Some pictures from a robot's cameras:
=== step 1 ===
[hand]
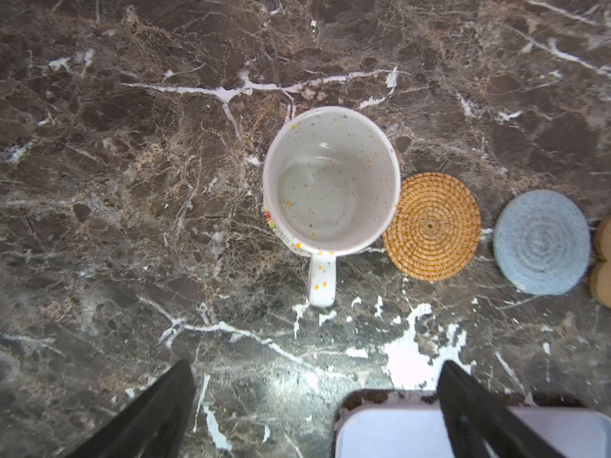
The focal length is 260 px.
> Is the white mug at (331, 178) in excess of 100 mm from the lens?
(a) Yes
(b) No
a
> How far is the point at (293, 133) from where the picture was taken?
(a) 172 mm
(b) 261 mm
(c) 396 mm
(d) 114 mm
a
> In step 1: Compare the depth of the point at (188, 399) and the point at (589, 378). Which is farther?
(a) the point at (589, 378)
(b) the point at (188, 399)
a
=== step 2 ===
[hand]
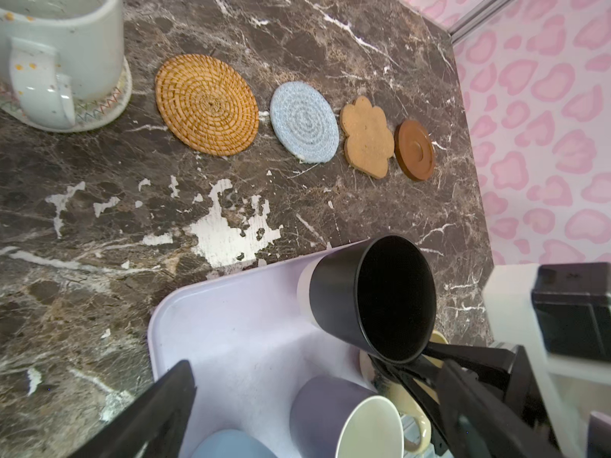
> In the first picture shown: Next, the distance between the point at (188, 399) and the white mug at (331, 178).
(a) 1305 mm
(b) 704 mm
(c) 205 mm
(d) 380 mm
c
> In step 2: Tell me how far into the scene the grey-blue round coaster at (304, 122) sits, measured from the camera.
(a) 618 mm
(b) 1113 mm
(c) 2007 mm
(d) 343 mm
d
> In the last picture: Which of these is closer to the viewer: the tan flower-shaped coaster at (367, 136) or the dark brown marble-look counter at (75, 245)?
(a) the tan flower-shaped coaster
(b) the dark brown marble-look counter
b
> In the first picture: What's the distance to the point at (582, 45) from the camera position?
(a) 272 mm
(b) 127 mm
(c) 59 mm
a
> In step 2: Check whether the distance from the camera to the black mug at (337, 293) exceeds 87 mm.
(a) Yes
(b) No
a
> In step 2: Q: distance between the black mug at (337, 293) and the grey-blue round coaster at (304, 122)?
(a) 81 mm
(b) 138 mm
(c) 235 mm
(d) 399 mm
c
